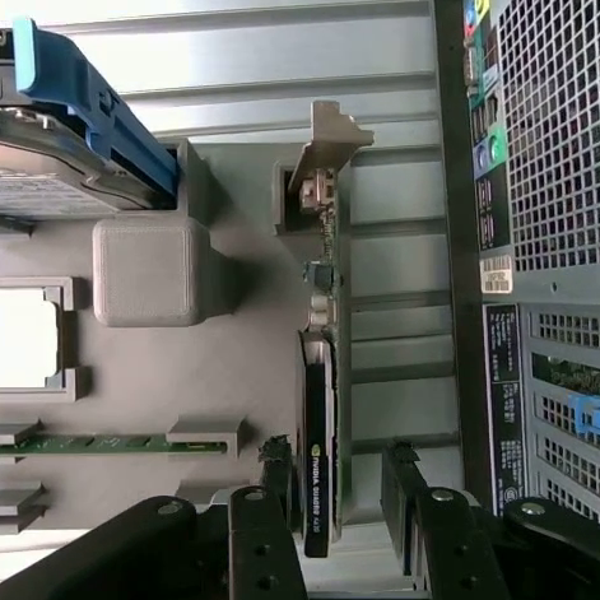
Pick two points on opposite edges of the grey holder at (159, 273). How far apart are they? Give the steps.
True size ≈ 3.0 cm
Edge pixels: (164, 213), (164, 326)
Size in the image = 326 - 213 = 113 px
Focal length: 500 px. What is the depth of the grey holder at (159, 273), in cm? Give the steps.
Distance from the camera = focal length × true size / size in the image = 500 × 3.0 / 113 = 13.3 cm
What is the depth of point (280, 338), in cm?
27.2
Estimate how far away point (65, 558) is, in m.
0.083
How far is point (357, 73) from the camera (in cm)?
27.2
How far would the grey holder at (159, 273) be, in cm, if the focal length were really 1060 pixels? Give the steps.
Distance from the camera = focal length × true size / size in the image = 1060 × 3.0 / 113 = 28.1 cm
